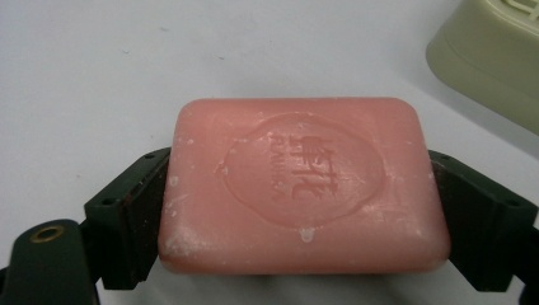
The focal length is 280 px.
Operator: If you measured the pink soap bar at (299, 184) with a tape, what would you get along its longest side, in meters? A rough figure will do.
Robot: Maybe 0.07 m.
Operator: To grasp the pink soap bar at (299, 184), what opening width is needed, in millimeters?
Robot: I'd put it at 47 mm.
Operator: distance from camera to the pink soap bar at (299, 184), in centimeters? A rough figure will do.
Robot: It's about 7 cm away.
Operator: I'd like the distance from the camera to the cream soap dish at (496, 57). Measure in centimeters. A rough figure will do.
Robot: It's 10 cm away.
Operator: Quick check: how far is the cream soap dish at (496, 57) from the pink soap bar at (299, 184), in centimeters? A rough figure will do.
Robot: The distance is about 10 cm.
